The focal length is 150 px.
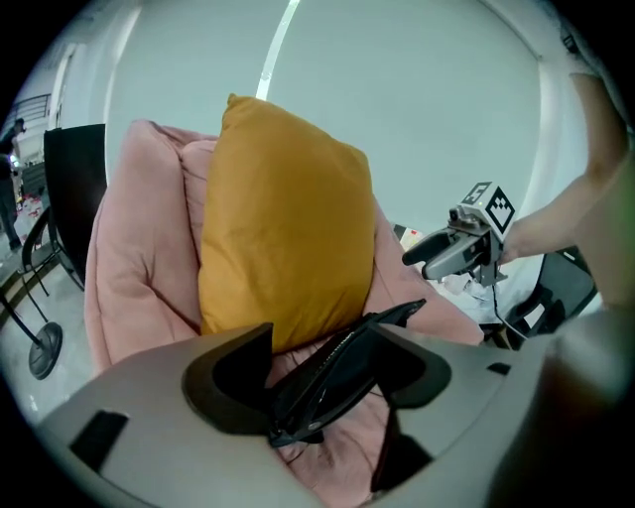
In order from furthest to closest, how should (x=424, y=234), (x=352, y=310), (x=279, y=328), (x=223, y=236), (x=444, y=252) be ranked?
(x=424, y=234)
(x=352, y=310)
(x=279, y=328)
(x=223, y=236)
(x=444, y=252)

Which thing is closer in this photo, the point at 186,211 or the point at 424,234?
the point at 186,211

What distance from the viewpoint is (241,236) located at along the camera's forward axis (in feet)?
0.644

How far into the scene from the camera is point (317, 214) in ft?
0.837

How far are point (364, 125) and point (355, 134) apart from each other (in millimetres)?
58

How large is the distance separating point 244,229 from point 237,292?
0.091 m

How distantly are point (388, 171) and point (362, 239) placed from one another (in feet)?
1.700

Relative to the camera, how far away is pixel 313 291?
26.3 cm

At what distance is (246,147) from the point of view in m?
0.191

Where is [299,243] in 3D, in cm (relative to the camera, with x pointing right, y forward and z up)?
(-3.2, 24.1, 1.4)

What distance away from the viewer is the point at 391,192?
0.681m

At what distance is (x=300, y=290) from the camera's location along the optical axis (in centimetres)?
24.8

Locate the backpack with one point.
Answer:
(336, 372)

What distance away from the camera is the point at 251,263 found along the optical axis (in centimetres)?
20.4

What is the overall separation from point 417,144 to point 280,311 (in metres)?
0.843

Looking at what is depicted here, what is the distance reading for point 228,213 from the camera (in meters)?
0.191

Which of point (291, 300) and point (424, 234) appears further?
point (424, 234)

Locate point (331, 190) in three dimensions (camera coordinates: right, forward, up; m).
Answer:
(0.024, 0.270, 0.115)

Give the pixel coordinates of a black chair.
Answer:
(74, 188)
